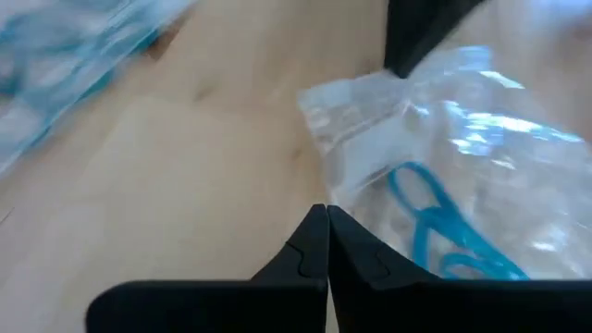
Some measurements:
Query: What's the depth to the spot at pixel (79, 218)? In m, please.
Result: Approximately 0.117 metres.
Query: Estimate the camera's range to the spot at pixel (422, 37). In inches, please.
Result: Approximately 4.9 inches.
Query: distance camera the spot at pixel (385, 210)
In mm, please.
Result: Approximately 139 millimetres.
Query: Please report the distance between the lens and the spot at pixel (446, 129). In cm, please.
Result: Approximately 16.3 centimetres.
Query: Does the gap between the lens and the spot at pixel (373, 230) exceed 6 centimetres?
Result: Yep.
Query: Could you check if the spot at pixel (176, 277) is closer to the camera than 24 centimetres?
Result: Yep.
